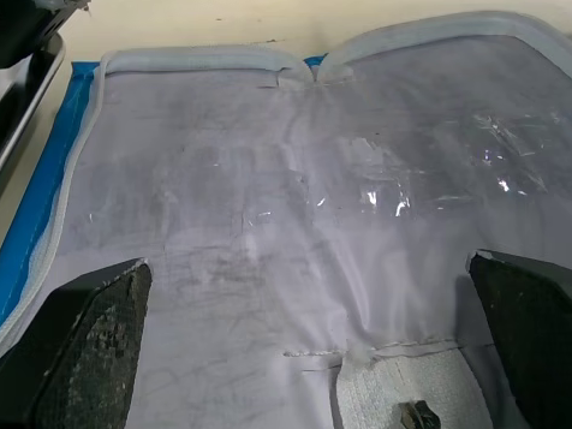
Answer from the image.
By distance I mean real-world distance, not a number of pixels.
Question: How far is it from the spot at (x=274, y=240) over to the spot at (x=327, y=243)?
Answer: 0.5 in

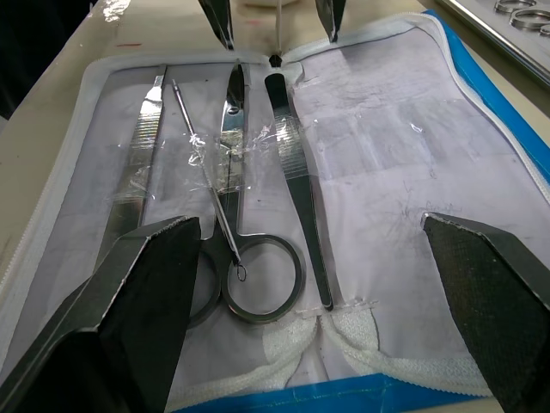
Question: How far is it from the spot at (x=187, y=121) over to the spot at (x=289, y=89)?
Answer: 1.9 in

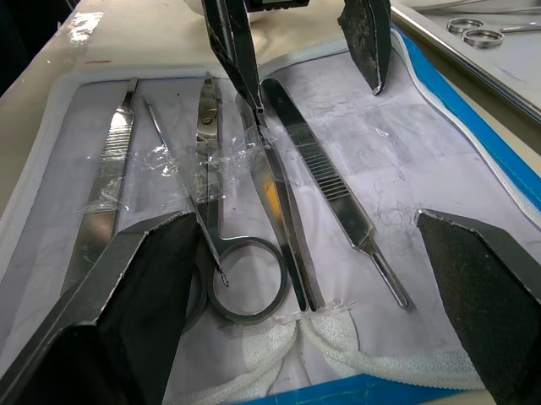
Question: How far is it from the spot at (x=522, y=364) over to the spot at (x=274, y=53)?
Answer: 7.7 in

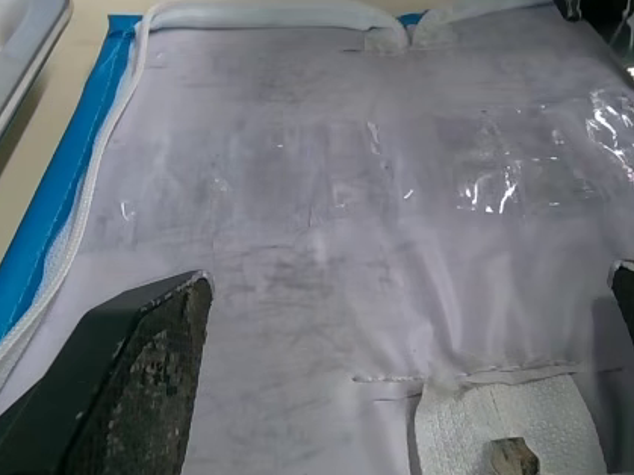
Question: How far is it from the spot at (x=377, y=94) over to the spot at (x=379, y=386)?
Answer: 3.3 in

